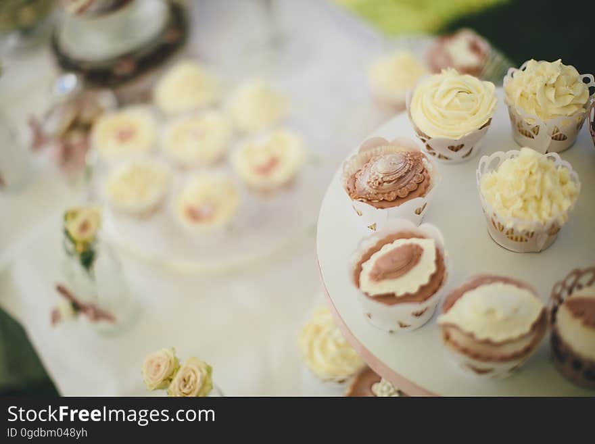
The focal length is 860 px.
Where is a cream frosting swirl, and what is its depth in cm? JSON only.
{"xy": [495, 311], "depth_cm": 60.0}
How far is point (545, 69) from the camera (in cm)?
67.7
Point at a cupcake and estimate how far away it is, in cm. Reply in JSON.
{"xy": [401, 276], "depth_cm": 63.8}
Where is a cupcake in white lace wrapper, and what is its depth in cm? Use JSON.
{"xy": [526, 197], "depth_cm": 64.1}
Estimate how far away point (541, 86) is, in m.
0.670
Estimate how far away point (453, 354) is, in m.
0.612
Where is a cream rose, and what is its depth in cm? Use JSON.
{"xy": [451, 104], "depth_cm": 69.2}
